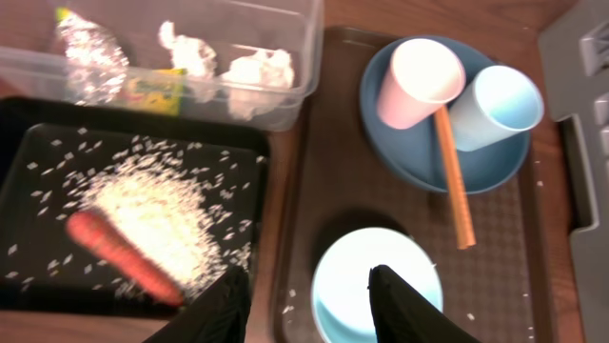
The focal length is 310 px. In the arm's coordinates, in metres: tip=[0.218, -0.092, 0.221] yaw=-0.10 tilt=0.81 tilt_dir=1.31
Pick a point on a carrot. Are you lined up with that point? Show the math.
Carrot: pixel (91, 232)
Going straight down, the gripper lands at: (267, 280)
Error right in the picture ≈ -0.162 m
Error up in the picture ≈ 0.040 m
Picture right, in the arm's axes = (cos(yaw), sin(yaw)) = (cos(-0.10), sin(-0.10)) = (0.995, -0.100)
Picture up, in the arm's axes = (-sin(yaw), cos(yaw)) = (0.100, 0.995)
Move = error right × picture right + error up × picture up = -0.162 × (0.995, -0.100) + 0.040 × (0.100, 0.995) = (-0.157, 0.056) m
Target = tip + move = (0.218, -0.092) + (-0.157, 0.056) = (0.061, -0.036) m
Length of the move = √((-0.157)² + 0.056²) = 0.167 m
Lined up (within 0.02 m)? 0.167 ≥ 0.02, so no
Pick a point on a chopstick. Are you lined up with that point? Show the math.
Chopstick: pixel (461, 215)
Going straight down, the gripper lands at: (267, 280)
Error right in the picture ≈ 0.177 m
Error up in the picture ≈ 0.058 m
Picture right, in the arm's axes = (cos(yaw), sin(yaw)) = (cos(-0.10), sin(-0.10)) = (0.995, -0.100)
Picture up, in the arm's axes = (-sin(yaw), cos(yaw)) = (0.100, 0.995)
Move = error right × picture right + error up × picture up = 0.177 × (0.995, -0.100) + 0.058 × (0.100, 0.995) = (0.182, 0.040) m
Target = tip + move = (0.218, -0.092) + (0.182, 0.040) = (0.400, -0.052) m
Length of the move = √(0.182² + 0.040²) = 0.186 m
Lined up (within 0.02 m)? 0.186 ≥ 0.02, so no
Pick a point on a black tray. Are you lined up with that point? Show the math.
Black tray: pixel (36, 120)
Going straight down, the gripper lands at: (267, 280)
Error right in the picture ≈ -0.248 m
Error up in the picture ≈ 0.155 m
Picture right, in the arm's axes = (cos(yaw), sin(yaw)) = (cos(-0.10), sin(-0.10)) = (0.995, -0.100)
Picture up, in the arm's axes = (-sin(yaw), cos(yaw)) = (0.100, 0.995)
Move = error right × picture right + error up × picture up = -0.248 × (0.995, -0.100) + 0.155 × (0.100, 0.995) = (-0.231, 0.179) m
Target = tip + move = (0.218, -0.092) + (-0.231, 0.179) = (-0.013, 0.087) m
Length of the move = √((-0.231)² + 0.179²) = 0.292 m
Lined up (within 0.02 m)? 0.292 ≥ 0.02, so no
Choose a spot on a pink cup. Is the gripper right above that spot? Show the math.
Pink cup: pixel (423, 82)
Going straight down, the gripper lands at: (267, 280)
Error right in the picture ≈ 0.157 m
Error up in the picture ≈ 0.206 m
Picture right, in the arm's axes = (cos(yaw), sin(yaw)) = (cos(-0.10), sin(-0.10)) = (0.995, -0.100)
Picture up, in the arm's axes = (-sin(yaw), cos(yaw)) = (0.100, 0.995)
Move = error right × picture right + error up × picture up = 0.157 × (0.995, -0.100) + 0.206 × (0.100, 0.995) = (0.177, 0.189) m
Target = tip + move = (0.218, -0.092) + (0.177, 0.189) = (0.395, 0.097) m
Length of the move = √(0.177² + 0.189²) = 0.259 m
Lined up (within 0.02 m)? 0.259 ≥ 0.02, so no
